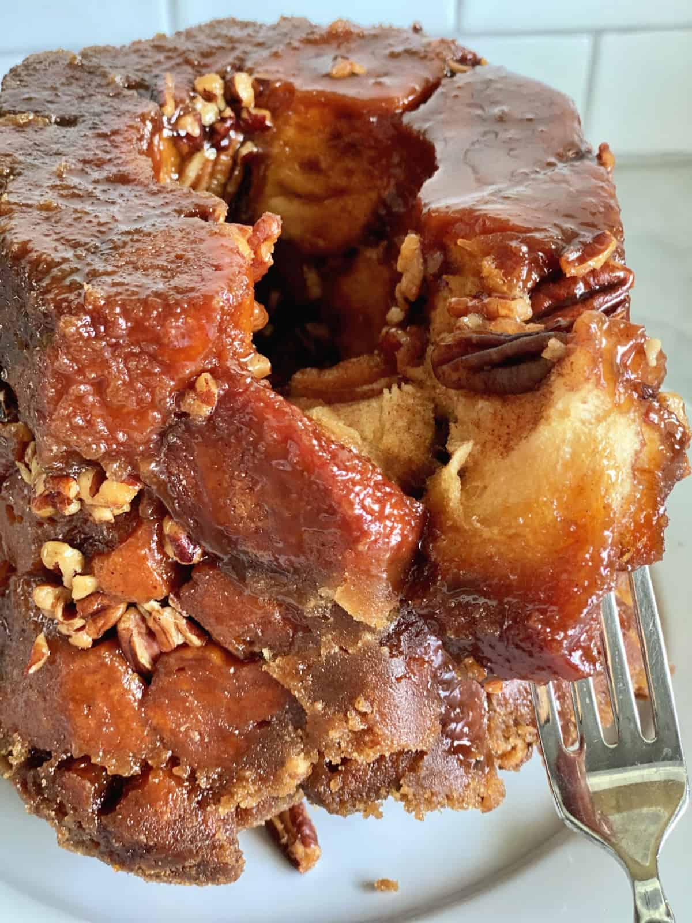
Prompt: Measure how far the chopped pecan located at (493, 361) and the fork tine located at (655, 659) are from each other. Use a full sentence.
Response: distance from the chopped pecan located at (493, 361) to the fork tine located at (655, 659) is roughly 9.1cm

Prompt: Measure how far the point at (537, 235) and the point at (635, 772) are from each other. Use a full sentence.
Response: distance from the point at (537, 235) to the point at (635, 772) is roughly 11.7cm

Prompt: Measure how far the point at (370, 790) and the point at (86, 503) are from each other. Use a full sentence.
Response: distance from the point at (370, 790) to the point at (86, 503) is roughly 8.5cm

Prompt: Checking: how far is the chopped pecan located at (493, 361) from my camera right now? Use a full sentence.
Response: The chopped pecan located at (493, 361) is at a depth of 27.4cm.

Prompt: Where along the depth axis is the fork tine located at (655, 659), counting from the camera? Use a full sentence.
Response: The distance between the lens and the fork tine located at (655, 659) is 32.5cm.

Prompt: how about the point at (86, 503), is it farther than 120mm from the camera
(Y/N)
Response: Y.

